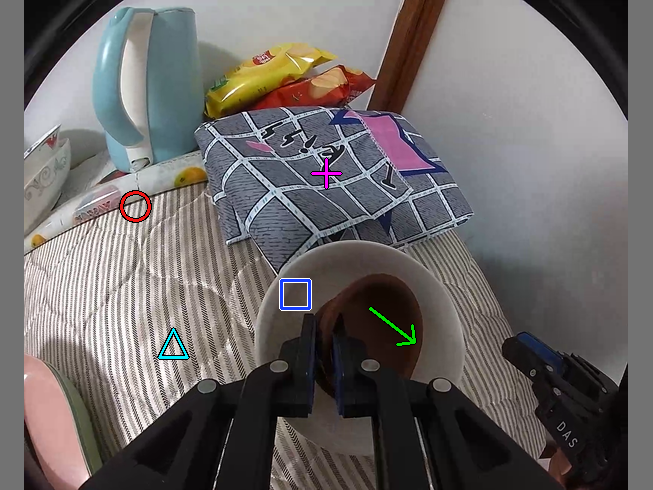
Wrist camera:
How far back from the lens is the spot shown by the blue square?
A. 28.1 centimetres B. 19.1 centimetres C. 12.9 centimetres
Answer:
C
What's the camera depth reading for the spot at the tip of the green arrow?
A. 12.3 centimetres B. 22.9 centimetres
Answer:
A
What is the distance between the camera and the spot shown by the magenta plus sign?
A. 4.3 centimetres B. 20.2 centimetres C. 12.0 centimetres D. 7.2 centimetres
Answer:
B
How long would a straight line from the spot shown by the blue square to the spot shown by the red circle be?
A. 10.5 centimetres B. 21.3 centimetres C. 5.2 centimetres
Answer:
B
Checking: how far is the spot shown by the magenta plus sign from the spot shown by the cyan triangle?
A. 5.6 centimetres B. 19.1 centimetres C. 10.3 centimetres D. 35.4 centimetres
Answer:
B
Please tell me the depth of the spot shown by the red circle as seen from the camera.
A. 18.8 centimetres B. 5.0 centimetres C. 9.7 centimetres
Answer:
A
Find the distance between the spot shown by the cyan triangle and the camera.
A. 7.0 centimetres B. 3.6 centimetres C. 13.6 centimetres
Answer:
C
